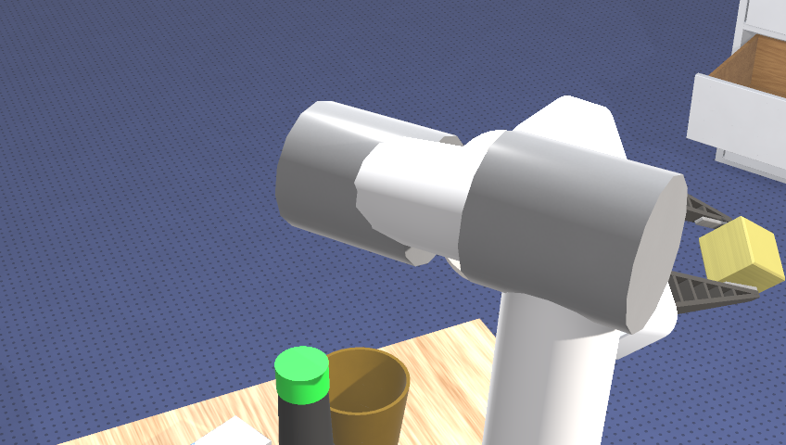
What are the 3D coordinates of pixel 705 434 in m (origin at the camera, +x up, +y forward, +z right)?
(-0.354, 2.163, 0.522)

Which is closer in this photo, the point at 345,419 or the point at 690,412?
the point at 345,419

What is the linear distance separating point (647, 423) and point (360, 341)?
1.762 feet

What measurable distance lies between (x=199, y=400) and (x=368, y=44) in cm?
141.8

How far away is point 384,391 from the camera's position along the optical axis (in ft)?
3.542

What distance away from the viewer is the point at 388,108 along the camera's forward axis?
3111mm

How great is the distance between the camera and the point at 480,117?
307.1 cm

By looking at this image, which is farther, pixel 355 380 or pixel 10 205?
pixel 10 205

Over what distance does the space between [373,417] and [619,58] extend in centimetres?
245.9

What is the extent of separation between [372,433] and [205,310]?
1.469 m

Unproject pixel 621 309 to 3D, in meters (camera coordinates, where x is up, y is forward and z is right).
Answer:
(-0.027, 0.406, 0.072)

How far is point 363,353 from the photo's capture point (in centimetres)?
107.2

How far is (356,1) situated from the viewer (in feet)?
11.907

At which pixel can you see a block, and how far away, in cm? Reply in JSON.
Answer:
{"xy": [741, 255], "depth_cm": 70.4}

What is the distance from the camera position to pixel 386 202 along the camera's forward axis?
486 mm

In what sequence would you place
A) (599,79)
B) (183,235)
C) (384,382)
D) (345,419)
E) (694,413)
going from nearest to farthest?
1. (345,419)
2. (384,382)
3. (694,413)
4. (183,235)
5. (599,79)

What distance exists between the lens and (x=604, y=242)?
0.401 metres

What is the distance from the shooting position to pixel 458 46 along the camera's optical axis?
11.111 feet
